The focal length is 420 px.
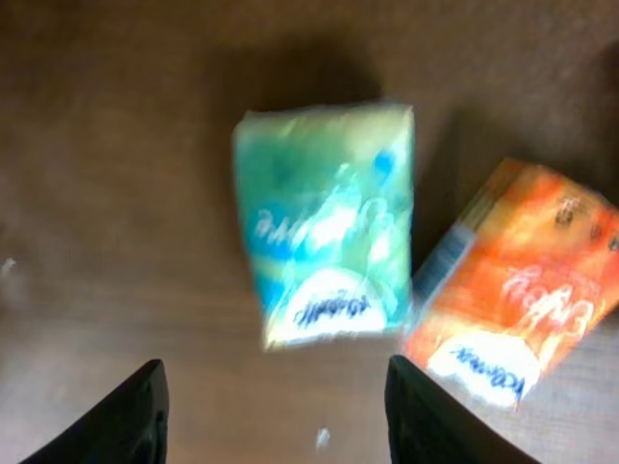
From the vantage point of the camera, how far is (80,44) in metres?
0.135

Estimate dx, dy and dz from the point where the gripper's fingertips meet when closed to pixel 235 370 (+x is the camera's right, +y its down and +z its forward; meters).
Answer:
(-0.024, 0.025, 0.081)

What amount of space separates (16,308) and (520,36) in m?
0.214

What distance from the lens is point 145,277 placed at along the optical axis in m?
0.162

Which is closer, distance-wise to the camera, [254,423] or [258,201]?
[258,201]

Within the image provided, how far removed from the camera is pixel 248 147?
0.118 m

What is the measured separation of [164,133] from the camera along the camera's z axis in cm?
14.5

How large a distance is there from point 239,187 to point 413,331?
7.7 centimetres

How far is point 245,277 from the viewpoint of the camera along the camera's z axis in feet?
0.535

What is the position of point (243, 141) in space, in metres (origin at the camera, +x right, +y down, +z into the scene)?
(-0.019, -0.026, 0.118)

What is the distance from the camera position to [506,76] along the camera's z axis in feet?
0.467

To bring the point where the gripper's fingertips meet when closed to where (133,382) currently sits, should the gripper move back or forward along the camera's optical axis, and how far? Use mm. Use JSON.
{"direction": "back", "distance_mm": 17}

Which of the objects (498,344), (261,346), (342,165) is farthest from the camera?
(261,346)

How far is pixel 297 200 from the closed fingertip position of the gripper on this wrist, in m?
0.050

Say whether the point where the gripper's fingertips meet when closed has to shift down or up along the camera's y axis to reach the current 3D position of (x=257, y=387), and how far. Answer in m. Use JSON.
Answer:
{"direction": "down", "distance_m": 0.033}

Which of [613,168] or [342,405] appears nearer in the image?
[613,168]

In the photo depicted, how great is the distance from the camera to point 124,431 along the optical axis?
0.068 metres

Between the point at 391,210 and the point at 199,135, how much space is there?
0.072 metres

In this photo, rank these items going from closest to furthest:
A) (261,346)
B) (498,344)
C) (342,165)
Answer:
1. (342,165)
2. (498,344)
3. (261,346)

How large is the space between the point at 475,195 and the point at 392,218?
47 mm

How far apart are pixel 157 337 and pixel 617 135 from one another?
18.6 centimetres

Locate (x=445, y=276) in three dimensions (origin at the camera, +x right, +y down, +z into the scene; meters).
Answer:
(0.044, 0.015, 0.141)

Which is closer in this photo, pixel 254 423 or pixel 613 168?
pixel 613 168

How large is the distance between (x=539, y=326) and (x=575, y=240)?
29 millimetres

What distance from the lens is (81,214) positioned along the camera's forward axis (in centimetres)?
15.3

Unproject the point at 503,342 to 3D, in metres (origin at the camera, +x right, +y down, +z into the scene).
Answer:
(0.062, 0.035, 0.138)

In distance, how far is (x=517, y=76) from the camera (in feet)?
0.468
